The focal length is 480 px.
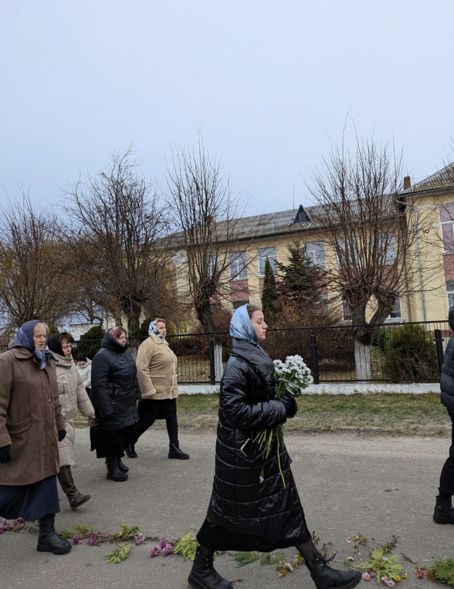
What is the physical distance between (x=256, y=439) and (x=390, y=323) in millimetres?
10046

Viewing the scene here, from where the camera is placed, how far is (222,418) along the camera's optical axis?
3.23 meters

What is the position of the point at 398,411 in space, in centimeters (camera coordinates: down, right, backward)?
(232, 338, -949)

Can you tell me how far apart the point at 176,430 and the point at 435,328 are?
7.76 m

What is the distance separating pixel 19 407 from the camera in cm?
408

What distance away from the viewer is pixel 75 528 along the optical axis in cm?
443

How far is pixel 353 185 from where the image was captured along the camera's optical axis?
13617 millimetres

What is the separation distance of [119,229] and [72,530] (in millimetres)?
12131

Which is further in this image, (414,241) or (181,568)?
(414,241)

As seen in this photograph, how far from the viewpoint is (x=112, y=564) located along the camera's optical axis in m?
3.71

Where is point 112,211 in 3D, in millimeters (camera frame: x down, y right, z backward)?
(-2723, -3751, -15664)

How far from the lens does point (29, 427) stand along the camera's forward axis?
13.4 ft

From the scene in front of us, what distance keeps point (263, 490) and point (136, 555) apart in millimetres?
1524

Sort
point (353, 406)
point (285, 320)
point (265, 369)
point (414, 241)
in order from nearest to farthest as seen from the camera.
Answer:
point (265, 369) < point (353, 406) < point (414, 241) < point (285, 320)

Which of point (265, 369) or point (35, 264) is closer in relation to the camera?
point (265, 369)

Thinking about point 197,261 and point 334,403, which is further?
point 197,261

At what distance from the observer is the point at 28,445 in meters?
4.03

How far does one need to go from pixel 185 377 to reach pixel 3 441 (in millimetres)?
9948

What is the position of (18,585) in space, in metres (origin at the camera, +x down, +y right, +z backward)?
(2.10, -1.50, -3.45)

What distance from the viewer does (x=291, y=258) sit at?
2169 centimetres

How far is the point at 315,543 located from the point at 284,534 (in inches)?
40.4

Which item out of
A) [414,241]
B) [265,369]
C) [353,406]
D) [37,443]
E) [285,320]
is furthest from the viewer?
[285,320]

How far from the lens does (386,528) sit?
13.3 feet
